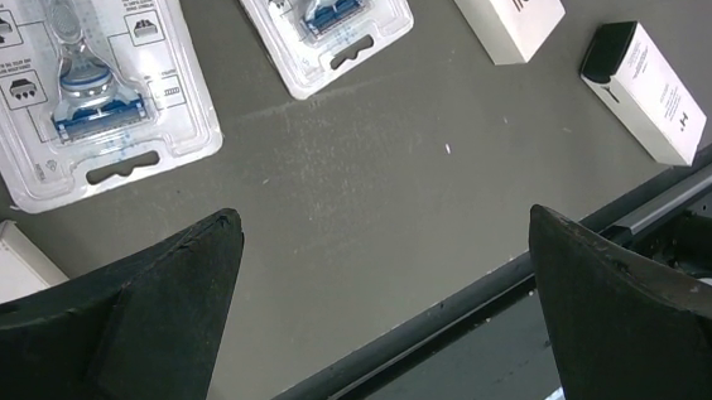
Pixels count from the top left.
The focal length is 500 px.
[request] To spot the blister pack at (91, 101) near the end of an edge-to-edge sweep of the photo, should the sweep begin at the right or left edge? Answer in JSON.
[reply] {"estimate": "right"}
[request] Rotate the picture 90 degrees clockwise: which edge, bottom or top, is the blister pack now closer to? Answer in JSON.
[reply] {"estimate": "top"}
